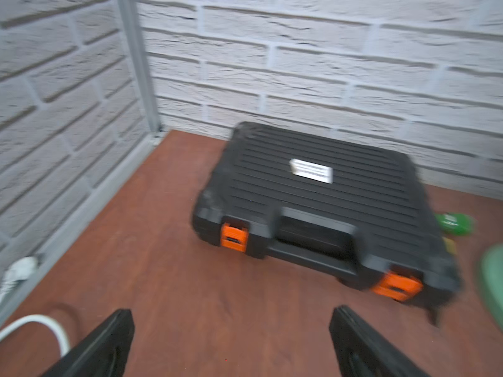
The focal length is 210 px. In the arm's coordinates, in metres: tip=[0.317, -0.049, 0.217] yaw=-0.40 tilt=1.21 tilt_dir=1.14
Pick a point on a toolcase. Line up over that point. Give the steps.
Toolcase: pixel (322, 202)
Spot straight below the gripper: (220, 364)
Error right in the picture ≈ 0.145 m
Error up in the picture ≈ 0.180 m
Picture right, in the arm's axes = (cos(yaw), sin(yaw)) = (cos(-0.40), sin(-0.40)) = (0.921, -0.389)
Picture up, in the arm's axes = (-sin(yaw), cos(yaw)) = (0.389, 0.921)
Move = error right × picture right + error up × picture up = 0.145 × (0.921, -0.389) + 0.180 × (0.389, 0.921) = (0.204, 0.109) m
Goal = tip + move = (0.317, -0.049) + (0.204, 0.109) = (0.521, 0.060) m
Distance to move = √(0.204² + 0.109²) = 0.231 m
Lined up to begin with (within 0.02 m)? 0.231 ≥ 0.02, so no
